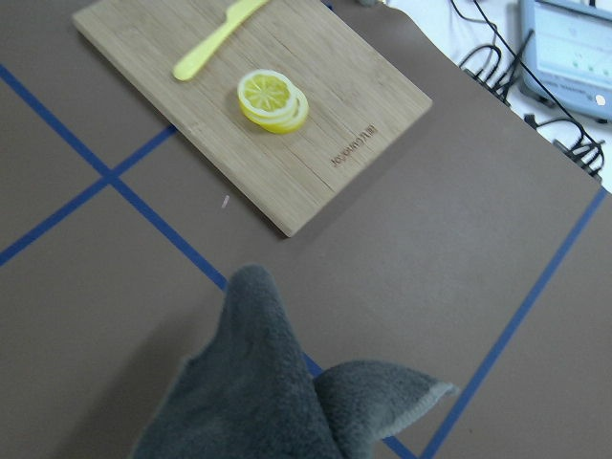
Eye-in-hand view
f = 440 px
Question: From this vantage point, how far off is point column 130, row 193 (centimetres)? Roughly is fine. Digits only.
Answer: 42

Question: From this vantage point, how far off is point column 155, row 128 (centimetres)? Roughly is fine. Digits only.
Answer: 45

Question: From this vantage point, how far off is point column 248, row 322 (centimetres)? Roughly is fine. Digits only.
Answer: 21

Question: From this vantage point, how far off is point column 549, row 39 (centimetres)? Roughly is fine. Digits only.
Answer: 72

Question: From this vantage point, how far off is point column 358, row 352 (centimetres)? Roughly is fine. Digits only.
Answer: 41

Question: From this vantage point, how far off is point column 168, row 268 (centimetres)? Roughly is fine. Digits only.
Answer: 40

